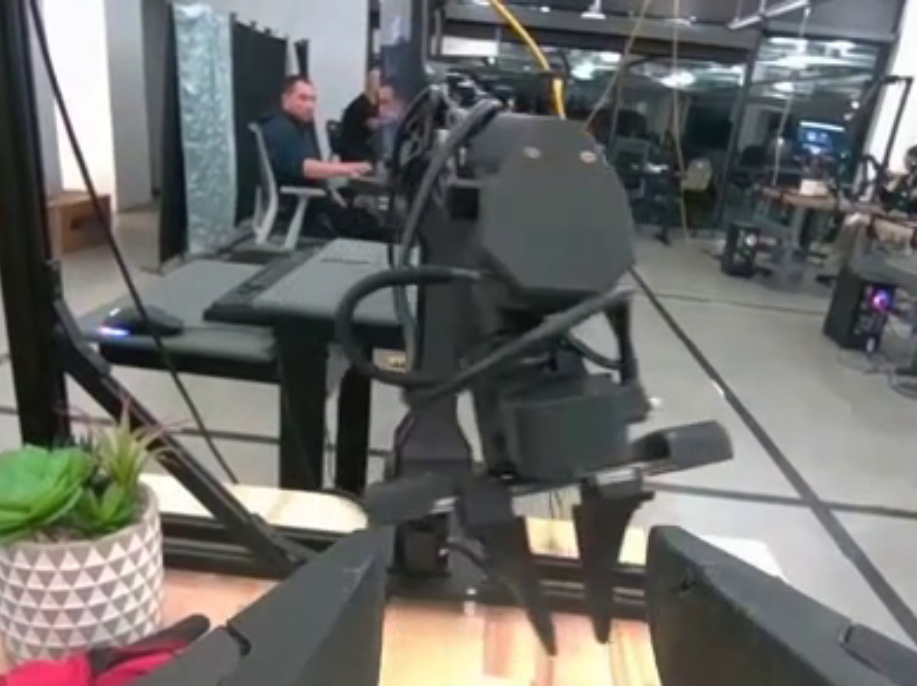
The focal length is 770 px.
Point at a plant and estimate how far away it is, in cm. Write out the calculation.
Position in the image: (48, 493)
Opposite edges: (57, 448), (86, 537)
Size in the image = sqrt((86 - 57)^2 + (537 - 448)^2) = 94 px
Actual size ≈ 7.7 cm
Depth = focal length * actual size / size in the image = 770 * 7.7 / 94 = 63.1 cm
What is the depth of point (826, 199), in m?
5.602
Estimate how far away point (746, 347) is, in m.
4.782
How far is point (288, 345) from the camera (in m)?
1.204
